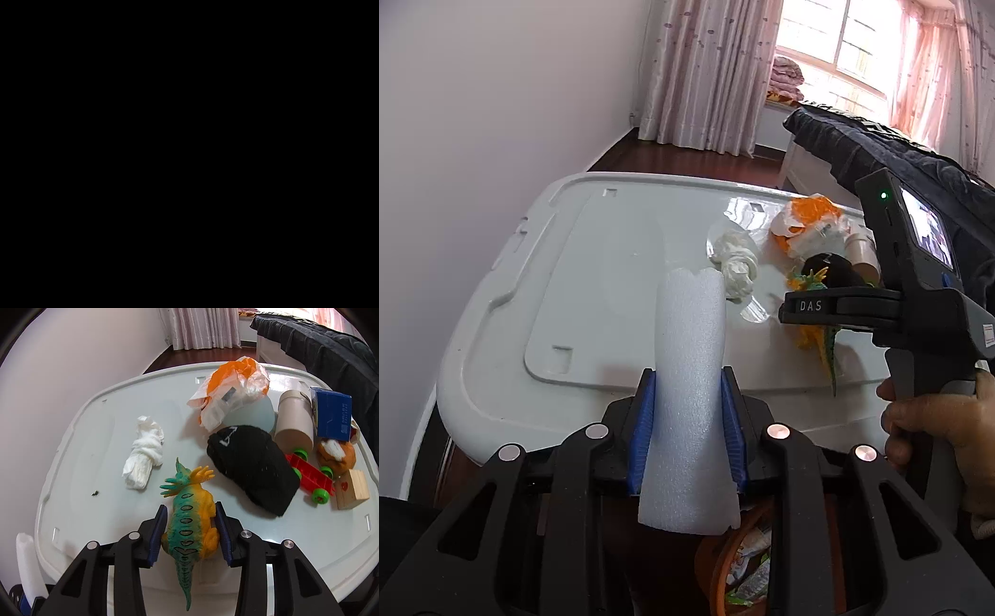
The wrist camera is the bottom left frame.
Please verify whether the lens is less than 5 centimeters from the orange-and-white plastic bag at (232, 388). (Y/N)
N

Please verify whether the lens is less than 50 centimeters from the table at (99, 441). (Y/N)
Y

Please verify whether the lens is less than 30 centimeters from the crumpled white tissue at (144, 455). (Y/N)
Y

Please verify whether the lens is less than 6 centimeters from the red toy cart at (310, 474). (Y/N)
N

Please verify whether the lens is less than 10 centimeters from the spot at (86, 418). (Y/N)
N

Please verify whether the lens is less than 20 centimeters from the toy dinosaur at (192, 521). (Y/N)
Y

